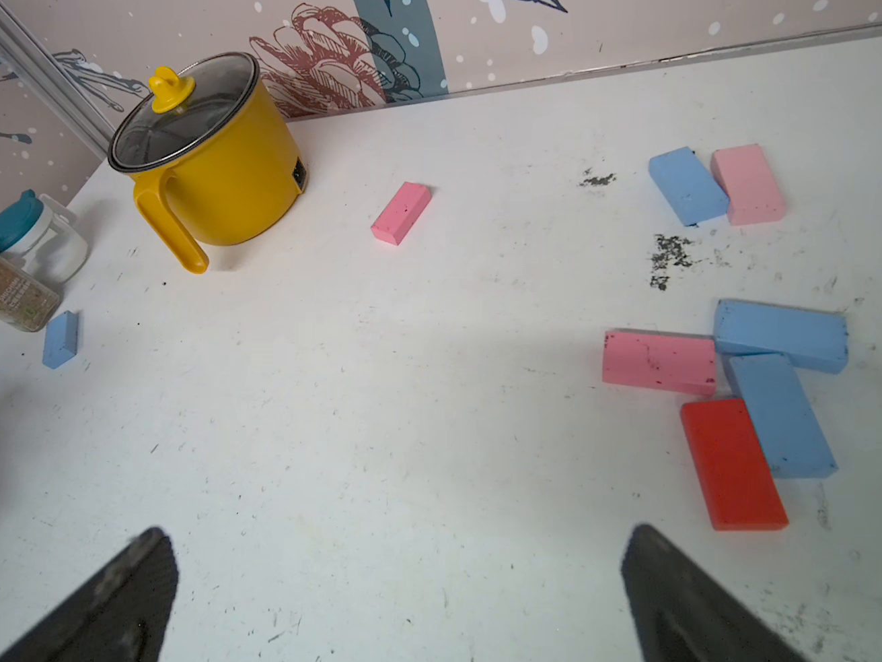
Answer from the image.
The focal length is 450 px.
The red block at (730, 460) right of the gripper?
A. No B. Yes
B
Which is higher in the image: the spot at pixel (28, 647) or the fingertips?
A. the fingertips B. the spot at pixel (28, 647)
A
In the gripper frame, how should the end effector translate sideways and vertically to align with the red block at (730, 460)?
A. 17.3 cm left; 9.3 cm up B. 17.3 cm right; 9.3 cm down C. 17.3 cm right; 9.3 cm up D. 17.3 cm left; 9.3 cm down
B
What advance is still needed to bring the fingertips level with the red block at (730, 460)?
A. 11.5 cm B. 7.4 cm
A
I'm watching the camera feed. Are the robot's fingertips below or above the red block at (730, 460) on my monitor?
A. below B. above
A
